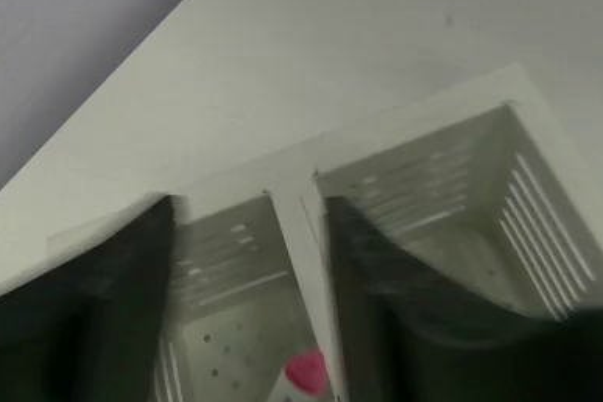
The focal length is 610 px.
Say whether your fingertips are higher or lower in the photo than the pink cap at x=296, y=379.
higher
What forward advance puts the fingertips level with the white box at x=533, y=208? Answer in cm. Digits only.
3.9
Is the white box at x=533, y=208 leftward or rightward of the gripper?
right
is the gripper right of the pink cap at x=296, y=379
no
